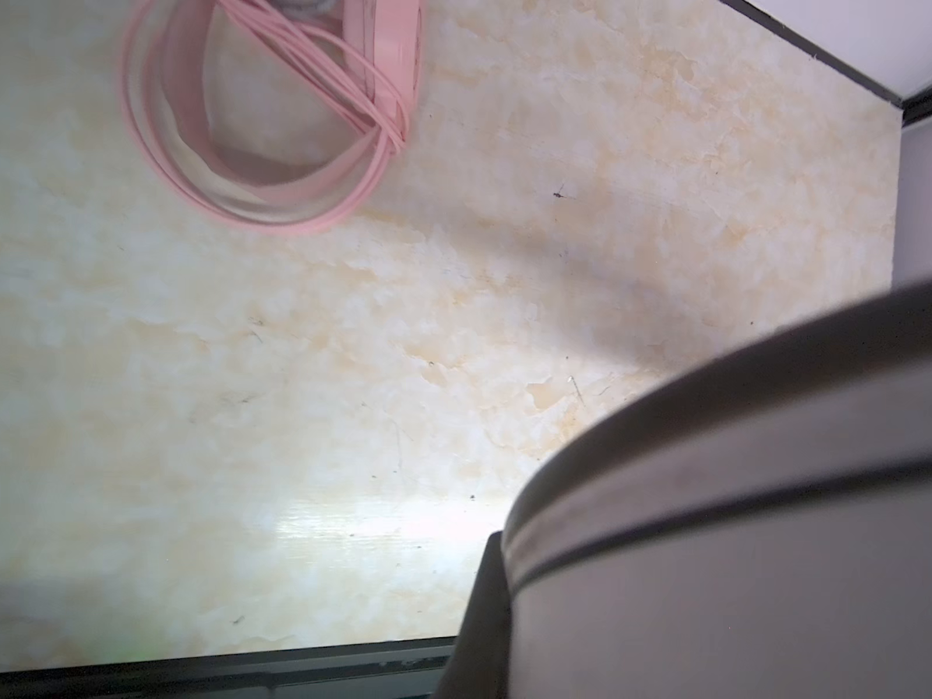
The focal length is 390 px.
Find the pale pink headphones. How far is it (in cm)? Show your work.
Pixel: (367, 88)
Endpoints: (124, 117), (409, 117)
Apparent size = 409 - 124 = 285 px
Physical size ≈ 20.7 cm
Depth = focal length × physical size / apparent size = 390 × 20.7 / 285 = 28.3 cm
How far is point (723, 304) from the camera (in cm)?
48.2
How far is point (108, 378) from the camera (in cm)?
28.2
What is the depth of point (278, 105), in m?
0.322
